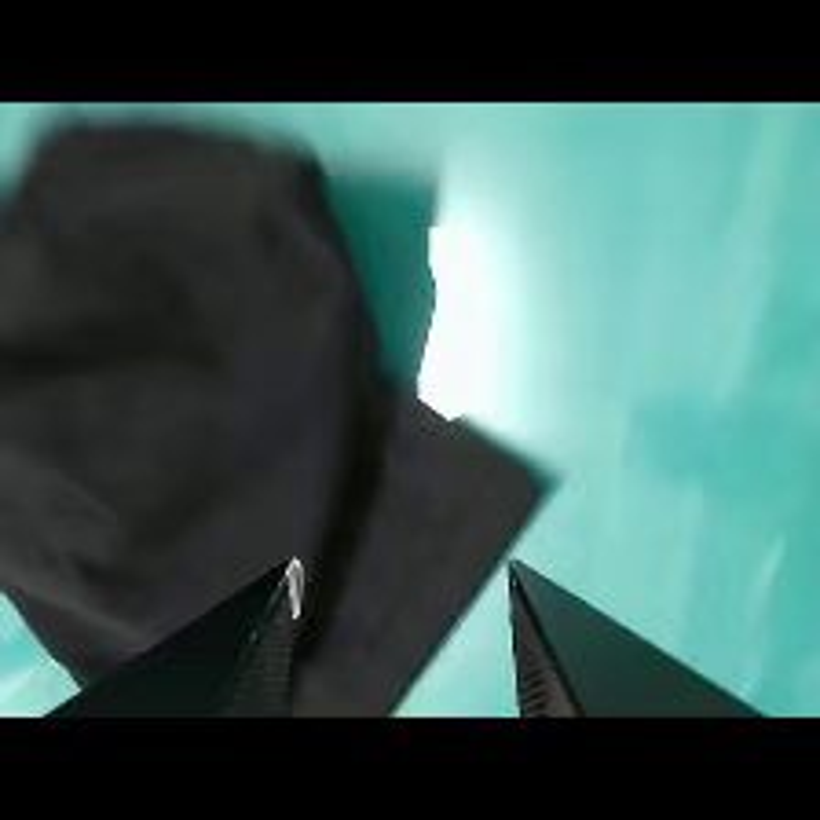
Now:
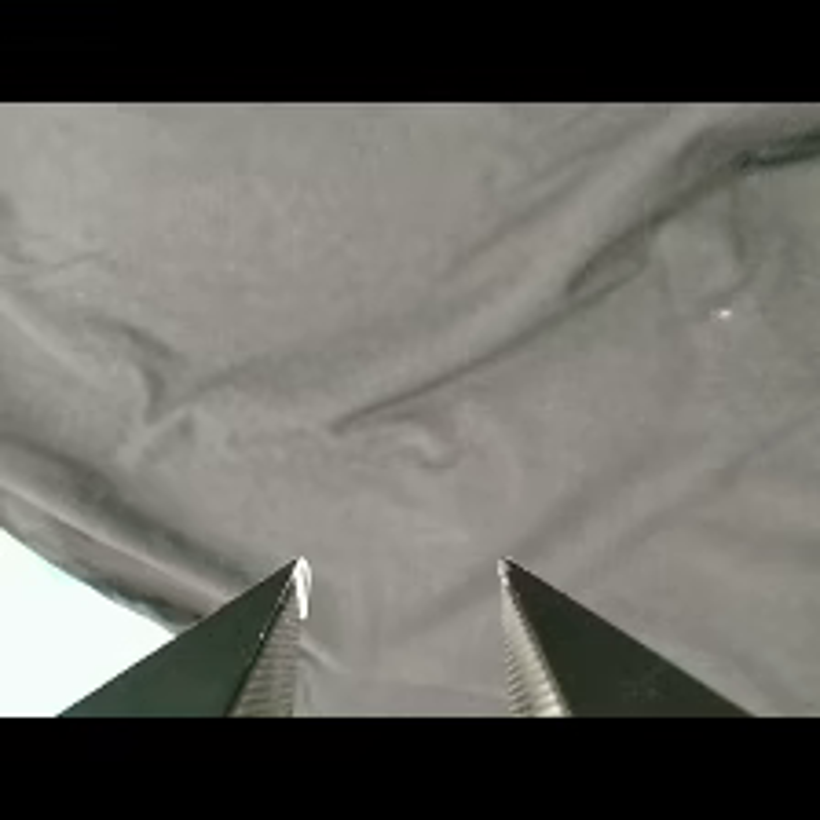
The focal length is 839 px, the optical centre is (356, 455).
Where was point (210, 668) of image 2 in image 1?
on the gripper
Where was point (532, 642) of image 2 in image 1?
on the gripper
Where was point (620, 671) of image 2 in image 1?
on the gripper
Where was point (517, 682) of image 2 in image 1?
on the gripper
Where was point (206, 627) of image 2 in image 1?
on the gripper
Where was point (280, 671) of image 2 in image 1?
on the gripper
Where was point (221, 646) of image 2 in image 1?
on the gripper
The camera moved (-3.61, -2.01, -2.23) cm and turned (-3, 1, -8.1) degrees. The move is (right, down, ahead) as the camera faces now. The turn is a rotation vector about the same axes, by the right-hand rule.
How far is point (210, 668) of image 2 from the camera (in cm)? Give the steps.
In image 1: it moves with the camera, so can't triangulate
Depth by eye ~ 11.7 cm
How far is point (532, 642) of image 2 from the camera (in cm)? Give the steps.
In image 1: it moves with the camera, so can't triangulate
Depth by eye ~ 13.4 cm
